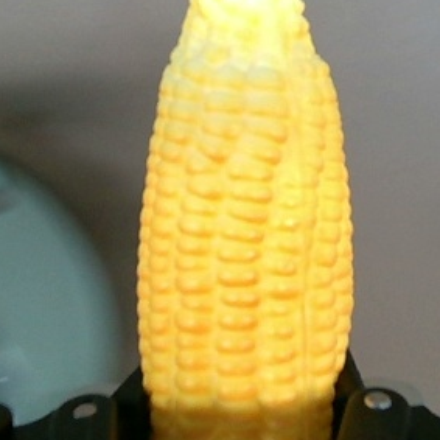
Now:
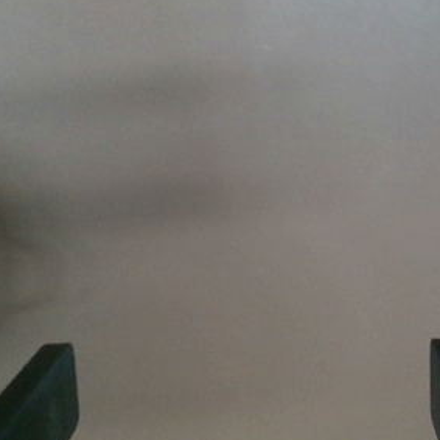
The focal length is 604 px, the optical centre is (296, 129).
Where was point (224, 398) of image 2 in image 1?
out of view
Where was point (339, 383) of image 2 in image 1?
out of view
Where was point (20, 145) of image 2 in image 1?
hidden
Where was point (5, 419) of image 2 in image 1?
on the gripper
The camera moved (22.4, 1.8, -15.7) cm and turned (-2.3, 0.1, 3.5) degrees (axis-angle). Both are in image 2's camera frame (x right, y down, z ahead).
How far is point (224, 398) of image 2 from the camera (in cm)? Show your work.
Same point in image 1: out of view, so can't triangulate
Depth ≈ 58.3 cm
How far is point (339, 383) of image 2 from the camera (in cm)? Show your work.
Same point in image 1: out of view, so can't triangulate
Depth ≈ 58.3 cm
